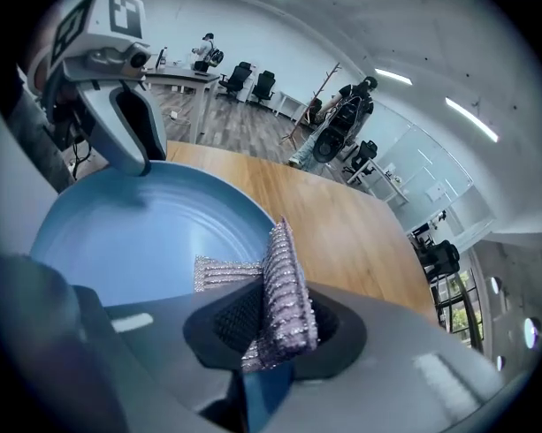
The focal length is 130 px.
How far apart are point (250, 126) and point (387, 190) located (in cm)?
337.7

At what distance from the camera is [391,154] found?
254.5cm

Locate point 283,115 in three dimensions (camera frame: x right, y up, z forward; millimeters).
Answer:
(363, 3143, 3544)

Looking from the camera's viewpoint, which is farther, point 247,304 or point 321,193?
point 321,193

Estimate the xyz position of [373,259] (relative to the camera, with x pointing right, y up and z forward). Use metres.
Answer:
(0.209, -0.089, 0.225)

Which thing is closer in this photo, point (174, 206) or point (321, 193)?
point (174, 206)

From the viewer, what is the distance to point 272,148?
6.601ft

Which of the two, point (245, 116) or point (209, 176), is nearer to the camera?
point (209, 176)

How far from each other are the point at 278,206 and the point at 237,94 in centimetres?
424.2

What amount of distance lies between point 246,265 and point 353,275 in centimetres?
16.8

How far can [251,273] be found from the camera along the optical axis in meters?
0.12

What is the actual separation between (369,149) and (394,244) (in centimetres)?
294.4

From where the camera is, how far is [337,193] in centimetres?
31.4

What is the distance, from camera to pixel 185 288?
9.1 centimetres

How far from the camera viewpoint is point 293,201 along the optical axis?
0.21m

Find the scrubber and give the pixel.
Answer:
[282,289]

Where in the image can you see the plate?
(135,231)

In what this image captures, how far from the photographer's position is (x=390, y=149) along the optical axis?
254.8cm

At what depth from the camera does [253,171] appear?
218mm
